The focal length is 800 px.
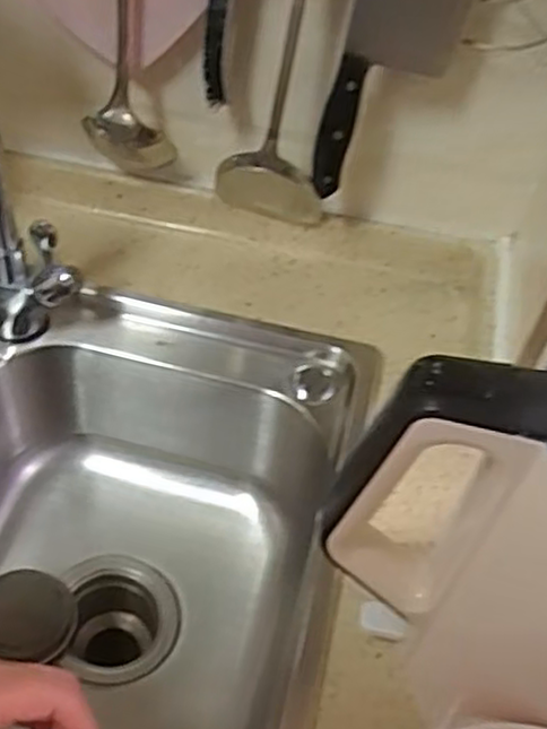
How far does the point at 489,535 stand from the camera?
37.6cm

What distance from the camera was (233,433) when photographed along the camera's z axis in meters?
0.691

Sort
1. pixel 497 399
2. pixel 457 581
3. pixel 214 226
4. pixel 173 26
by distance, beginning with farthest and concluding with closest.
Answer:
pixel 214 226 → pixel 173 26 → pixel 457 581 → pixel 497 399

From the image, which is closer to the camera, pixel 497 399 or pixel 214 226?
pixel 497 399

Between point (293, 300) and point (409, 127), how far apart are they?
17.5 centimetres

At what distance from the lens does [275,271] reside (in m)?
0.750

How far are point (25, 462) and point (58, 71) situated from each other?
36.1 centimetres

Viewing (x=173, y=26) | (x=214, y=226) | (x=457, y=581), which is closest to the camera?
(x=457, y=581)

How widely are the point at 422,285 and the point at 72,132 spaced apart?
1.192 feet

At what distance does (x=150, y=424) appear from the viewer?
0.716m

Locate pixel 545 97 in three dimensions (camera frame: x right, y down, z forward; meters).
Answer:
(0.201, -0.202, 0.630)

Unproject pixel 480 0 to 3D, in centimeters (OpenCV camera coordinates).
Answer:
(14.5, -26.0, 58.8)

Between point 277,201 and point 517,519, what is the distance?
46.6cm

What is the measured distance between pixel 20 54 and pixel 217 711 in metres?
0.588

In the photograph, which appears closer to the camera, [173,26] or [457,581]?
[457,581]

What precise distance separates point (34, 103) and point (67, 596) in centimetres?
45.8

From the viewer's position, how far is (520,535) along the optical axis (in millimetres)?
369

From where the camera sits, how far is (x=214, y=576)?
69.5cm

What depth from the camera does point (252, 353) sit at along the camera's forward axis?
2.207ft

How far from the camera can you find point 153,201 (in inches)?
30.58

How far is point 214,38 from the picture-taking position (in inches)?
25.21

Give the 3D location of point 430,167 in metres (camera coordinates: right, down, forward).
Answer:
(0.131, -0.170, 0.705)
